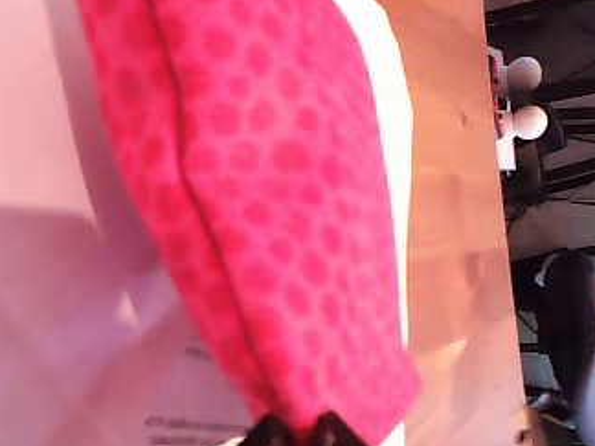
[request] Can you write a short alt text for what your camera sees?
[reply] A spotted piece of fabric lies over pale, printed material on a wooden surface, with dark clutter off to the side.
[request] What's the distance from my viewpoint to the surface at (254, 298), in inches? Reply in plain English.
[reply] 5.0 inches, roughly.
[request] Depth reading at the point at (243, 120), in inches? Reply in plain English.
[reply] 5.1 inches from the camera.
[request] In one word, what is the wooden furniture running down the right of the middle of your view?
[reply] Table
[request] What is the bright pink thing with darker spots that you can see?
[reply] It looks like a folded piece of cloth.
[request] Pick the farther one: the surface at (300, 114) or the surface at (412, 24). Reply in plain English.
[reply] The surface at (412, 24) is more distant.
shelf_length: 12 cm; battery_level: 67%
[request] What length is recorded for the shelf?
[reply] The shelf's length is recorded as 12 cm.
